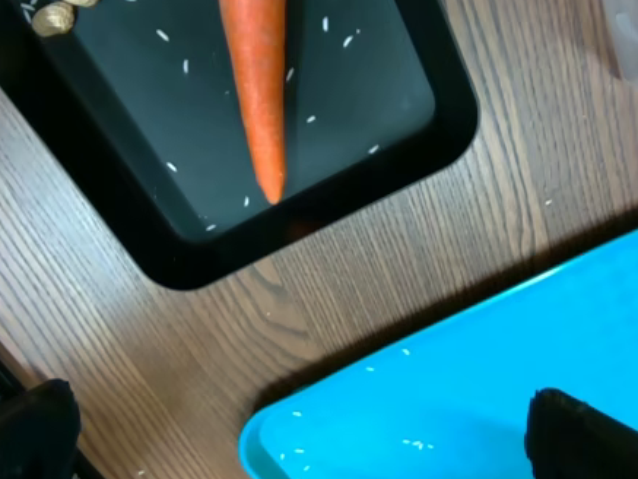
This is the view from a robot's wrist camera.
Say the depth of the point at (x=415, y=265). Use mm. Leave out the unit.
297
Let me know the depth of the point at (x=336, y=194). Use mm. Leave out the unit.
264
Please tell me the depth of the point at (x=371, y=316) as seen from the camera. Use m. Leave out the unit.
0.311
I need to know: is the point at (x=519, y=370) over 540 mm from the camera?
no
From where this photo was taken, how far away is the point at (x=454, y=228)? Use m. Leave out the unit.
0.287
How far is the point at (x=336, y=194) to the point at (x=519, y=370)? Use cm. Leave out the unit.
18.3
